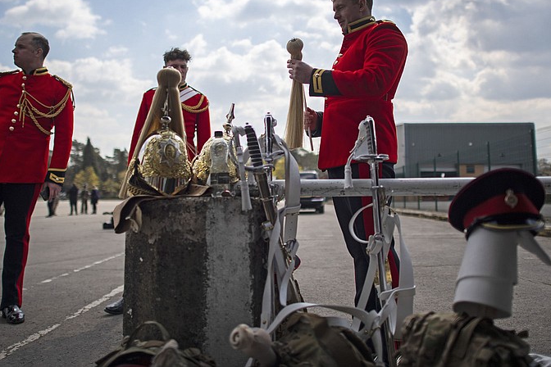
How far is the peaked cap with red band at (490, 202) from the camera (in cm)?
160.6
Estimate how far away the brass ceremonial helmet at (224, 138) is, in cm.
248.0
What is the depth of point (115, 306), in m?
4.04
